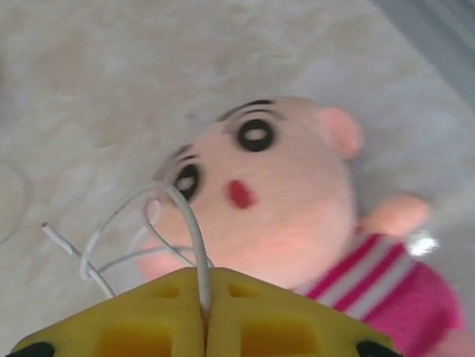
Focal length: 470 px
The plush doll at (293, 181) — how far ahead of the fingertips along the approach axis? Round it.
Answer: It's 12 cm.
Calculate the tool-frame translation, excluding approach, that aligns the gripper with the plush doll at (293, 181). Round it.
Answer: Move the gripper 5 cm right and 6 cm down.
